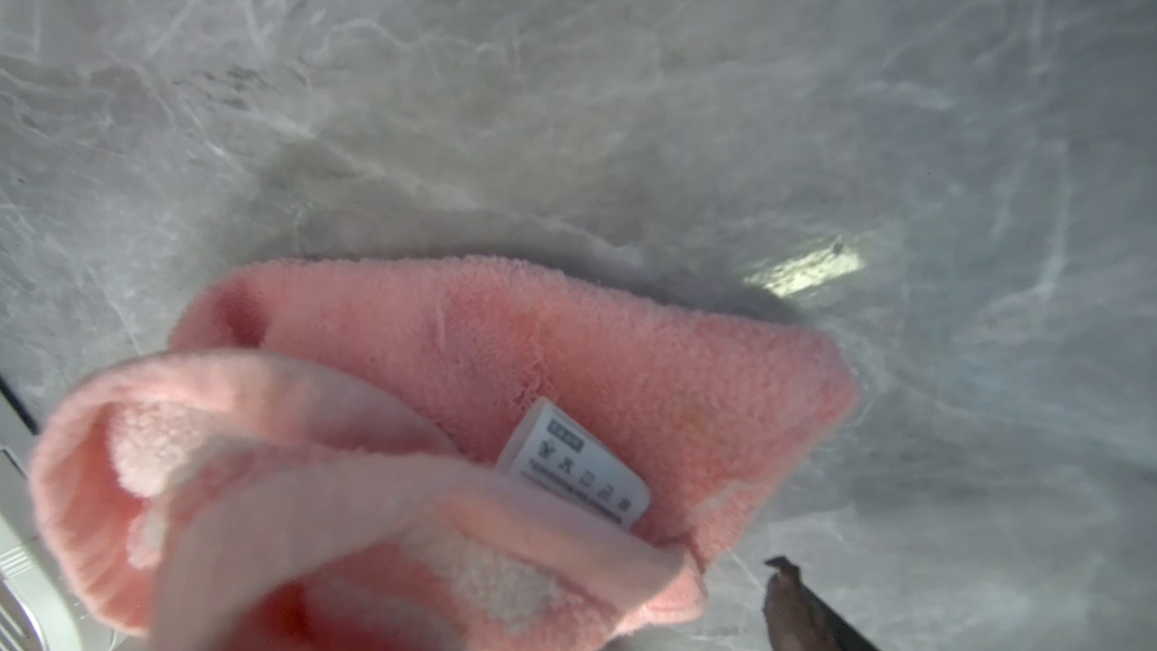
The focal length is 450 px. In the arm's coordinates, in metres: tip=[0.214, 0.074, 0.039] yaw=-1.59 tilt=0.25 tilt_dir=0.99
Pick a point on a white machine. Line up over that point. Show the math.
White machine: pixel (28, 644)
Spot straight below the gripper: (575, 498)
Offset right in the image ≈ -0.198 m
Offset up in the image ≈ -0.074 m
Image right, in the arm's axes = (cos(yaw), sin(yaw)) = (cos(-1.59), sin(-1.59)) = (-0.019, -1.000)
Image up, in the arm's axes = (-sin(yaw), cos(yaw)) = (1.000, -0.019)
Move = offset right × image right + offset up × image up = -0.198 × (-0.019, -1.000) + (-0.074) × (1.000, -0.019) = (-0.070, 0.199) m
Goal = tip + move = (0.214, 0.074) + (-0.070, 0.199) = (0.144, 0.273) m
Distance to move = √((-0.070)² + 0.199²) = 0.211 m
Already lined up (within 0.02 m)? 0.211 ≥ 0.02, so no
